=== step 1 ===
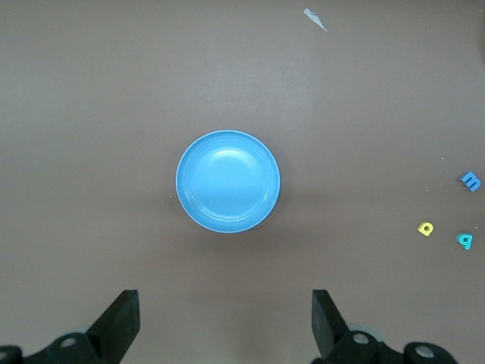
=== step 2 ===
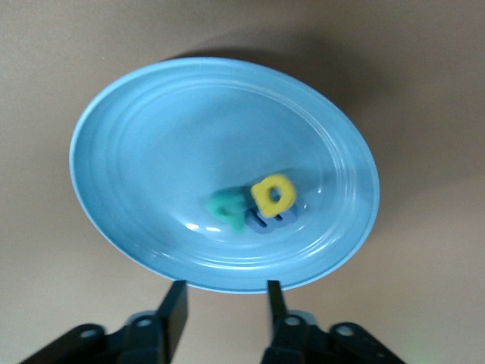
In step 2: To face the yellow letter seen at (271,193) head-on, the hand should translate 0.028 metres to the right and 0.053 metres up.
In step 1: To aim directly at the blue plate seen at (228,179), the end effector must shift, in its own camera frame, up.
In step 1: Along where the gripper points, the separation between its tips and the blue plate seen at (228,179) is 0.413 metres.
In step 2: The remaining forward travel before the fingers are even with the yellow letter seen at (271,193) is 0.038 metres.
